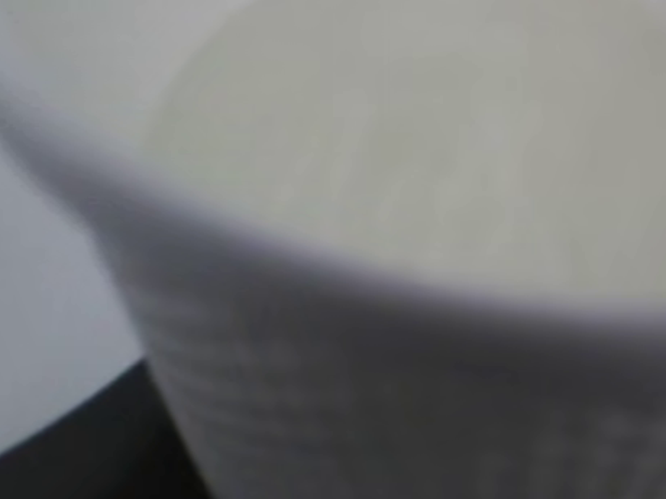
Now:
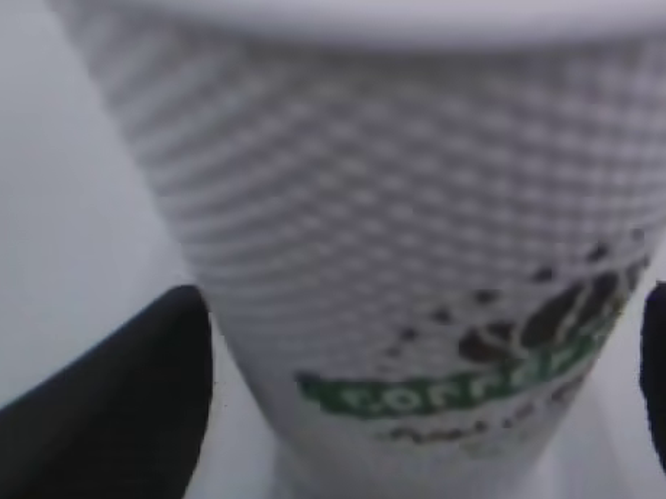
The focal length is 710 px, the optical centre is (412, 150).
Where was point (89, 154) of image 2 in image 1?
[57, 242]
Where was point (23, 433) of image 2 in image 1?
on the gripper
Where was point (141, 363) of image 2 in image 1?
on the gripper
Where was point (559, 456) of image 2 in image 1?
out of view
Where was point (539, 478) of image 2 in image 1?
out of view
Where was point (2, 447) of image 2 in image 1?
on the gripper
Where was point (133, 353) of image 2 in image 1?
on the gripper
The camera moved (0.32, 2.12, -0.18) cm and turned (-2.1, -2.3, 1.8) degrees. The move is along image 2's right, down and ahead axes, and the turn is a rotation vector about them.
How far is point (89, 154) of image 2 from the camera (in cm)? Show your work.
Same point in image 1: (57, 242)
Lens distortion: small
With the camera's turn undone = (57, 242) rotated by (2.1, 2.3, -1.8) degrees = (96, 225)
Disparity in y = 225 − 154 = 71 px
Pixels from centre = 225 − 150 = 75 px
Depth = (focal length × move down − pixels from centre × move ahead) / disparity = (710 × 2.12 − 75 × (-0.18)) / 71 = (1505.2 − (-13.5)) / 71 = 1518.7 / 71 = 21.4 cm
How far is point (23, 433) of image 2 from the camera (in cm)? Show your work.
Same point in image 1: it moves with the camera, so can't triangulate
Estimated depth ≈ 7.5 cm
